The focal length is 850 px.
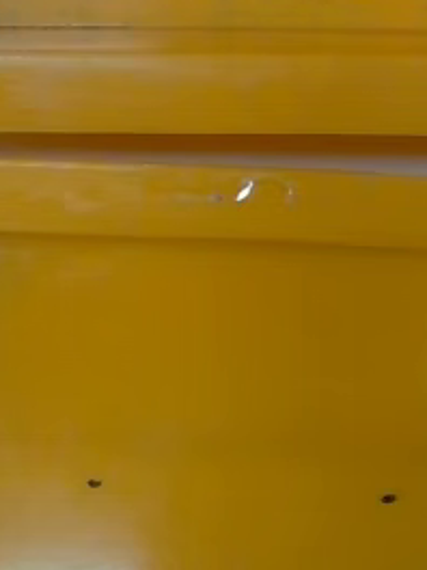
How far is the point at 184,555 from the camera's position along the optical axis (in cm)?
27.2

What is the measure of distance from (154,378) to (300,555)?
7.9cm

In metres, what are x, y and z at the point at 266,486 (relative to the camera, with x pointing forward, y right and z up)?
(0.266, 0.017, -0.065)

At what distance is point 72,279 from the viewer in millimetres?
246

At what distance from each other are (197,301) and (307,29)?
79 millimetres

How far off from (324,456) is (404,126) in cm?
12.4

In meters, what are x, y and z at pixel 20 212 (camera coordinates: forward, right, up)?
(0.176, -0.039, 0.014)

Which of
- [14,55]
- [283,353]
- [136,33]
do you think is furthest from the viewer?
[283,353]

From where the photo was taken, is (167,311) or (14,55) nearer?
(14,55)

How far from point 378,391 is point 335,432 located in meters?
0.02

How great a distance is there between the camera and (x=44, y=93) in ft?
0.56

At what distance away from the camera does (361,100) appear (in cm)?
17.1

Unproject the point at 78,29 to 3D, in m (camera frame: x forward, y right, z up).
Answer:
(0.229, -0.035, 0.065)

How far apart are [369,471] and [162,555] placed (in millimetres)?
73

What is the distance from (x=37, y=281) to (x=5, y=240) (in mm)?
14

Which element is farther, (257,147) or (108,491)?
(108,491)

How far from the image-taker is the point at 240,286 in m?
0.25

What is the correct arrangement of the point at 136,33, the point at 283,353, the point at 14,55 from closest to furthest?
the point at 14,55, the point at 136,33, the point at 283,353

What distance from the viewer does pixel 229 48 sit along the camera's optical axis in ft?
0.73

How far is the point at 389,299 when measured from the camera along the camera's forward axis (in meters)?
0.25

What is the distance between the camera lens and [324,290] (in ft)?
0.81

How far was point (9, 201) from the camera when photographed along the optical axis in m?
0.17

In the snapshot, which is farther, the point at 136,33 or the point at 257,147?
the point at 136,33
